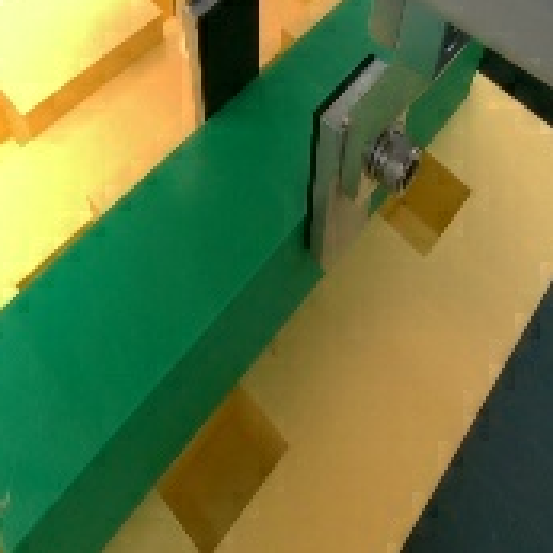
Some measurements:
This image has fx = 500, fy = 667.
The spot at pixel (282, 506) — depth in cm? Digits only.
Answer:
13.5
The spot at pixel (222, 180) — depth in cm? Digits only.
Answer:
13.2
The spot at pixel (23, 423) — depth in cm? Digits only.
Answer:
10.0
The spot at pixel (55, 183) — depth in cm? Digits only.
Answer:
18.4
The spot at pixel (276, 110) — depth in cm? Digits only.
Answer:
14.4
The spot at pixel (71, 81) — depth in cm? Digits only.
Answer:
19.5
